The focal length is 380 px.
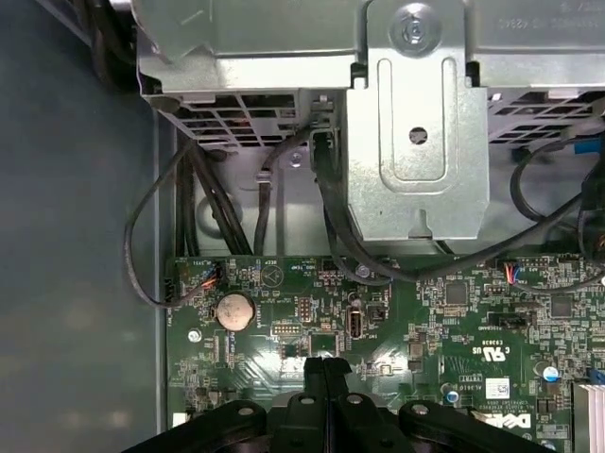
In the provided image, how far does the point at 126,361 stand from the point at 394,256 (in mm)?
146

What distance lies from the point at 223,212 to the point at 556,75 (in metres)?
0.168

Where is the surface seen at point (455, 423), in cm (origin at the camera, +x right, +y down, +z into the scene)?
(4.2, 5.3, 10.1)

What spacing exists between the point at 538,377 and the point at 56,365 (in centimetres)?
23.1

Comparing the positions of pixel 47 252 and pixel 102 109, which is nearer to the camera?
pixel 47 252

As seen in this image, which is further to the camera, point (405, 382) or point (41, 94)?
point (405, 382)

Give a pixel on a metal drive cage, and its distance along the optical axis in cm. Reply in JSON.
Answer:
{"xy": [416, 142], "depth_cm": 12.8}

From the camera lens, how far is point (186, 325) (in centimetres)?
21.1

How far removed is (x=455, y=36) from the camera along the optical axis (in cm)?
12.7

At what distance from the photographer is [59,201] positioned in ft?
0.407

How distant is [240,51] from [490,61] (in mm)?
86

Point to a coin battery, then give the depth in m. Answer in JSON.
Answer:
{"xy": [234, 310], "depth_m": 0.204}

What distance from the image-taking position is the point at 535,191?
0.222 meters

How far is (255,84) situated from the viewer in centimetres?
13.2

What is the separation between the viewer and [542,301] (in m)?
0.206

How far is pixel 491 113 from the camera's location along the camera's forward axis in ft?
0.520

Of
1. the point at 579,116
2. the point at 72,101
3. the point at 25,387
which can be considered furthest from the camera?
the point at 579,116

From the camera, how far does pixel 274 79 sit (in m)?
0.132

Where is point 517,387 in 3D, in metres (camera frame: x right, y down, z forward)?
(0.121, 0.087, 0.206)
